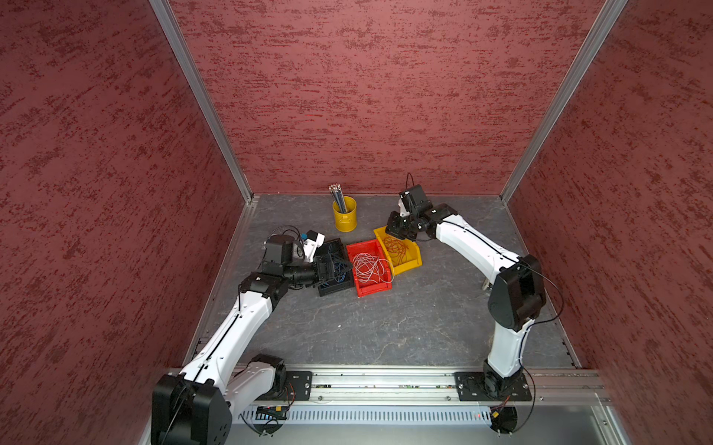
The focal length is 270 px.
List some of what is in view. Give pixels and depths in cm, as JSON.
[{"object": "blue cable", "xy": [338, 267], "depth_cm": 94.9}, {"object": "yellow plastic bin", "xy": [404, 254], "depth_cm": 103.7}, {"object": "bundle of metal rods", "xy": [336, 189], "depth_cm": 100.7}, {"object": "white cable tangle", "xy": [381, 311], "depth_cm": 89.8}, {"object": "black plastic bin", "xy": [342, 271], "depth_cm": 69.7}, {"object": "yellow metal cup", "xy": [347, 221], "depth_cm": 104.4}]
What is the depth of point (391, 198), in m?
1.24
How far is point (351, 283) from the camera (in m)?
0.91
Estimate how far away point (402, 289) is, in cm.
95.3
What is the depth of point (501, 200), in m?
1.26
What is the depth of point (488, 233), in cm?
111.2
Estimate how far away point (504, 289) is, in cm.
48.6
